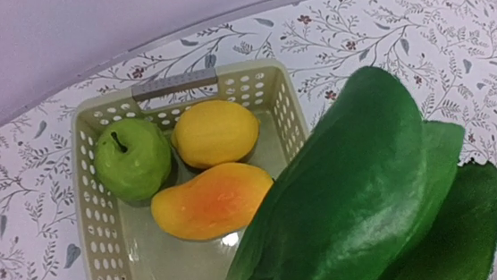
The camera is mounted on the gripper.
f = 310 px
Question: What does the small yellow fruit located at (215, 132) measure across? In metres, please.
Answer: Around 0.059m across.

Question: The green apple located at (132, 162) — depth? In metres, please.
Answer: 0.242m or so.

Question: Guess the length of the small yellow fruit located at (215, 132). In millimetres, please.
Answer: About 87mm.

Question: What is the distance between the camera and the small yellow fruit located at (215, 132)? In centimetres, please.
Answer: That's 27.1cm.

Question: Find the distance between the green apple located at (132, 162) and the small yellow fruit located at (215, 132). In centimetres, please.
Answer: The distance is about 7.9cm.

